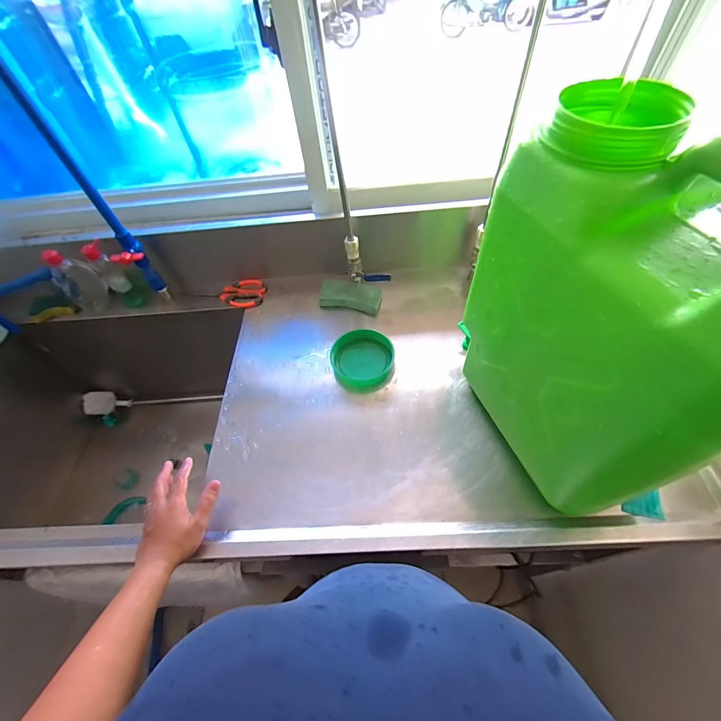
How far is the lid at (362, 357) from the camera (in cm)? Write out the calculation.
Edge pixels: (330, 361), (394, 361)
Physical span ≈ 12.5 cm
Apparent span = 394 − 330 = 64 px
Focal length ≈ 340 px
Depth = focal length × physical span ÷ apparent span = 340 × 12.5 ÷ 64 = 66.4 cm
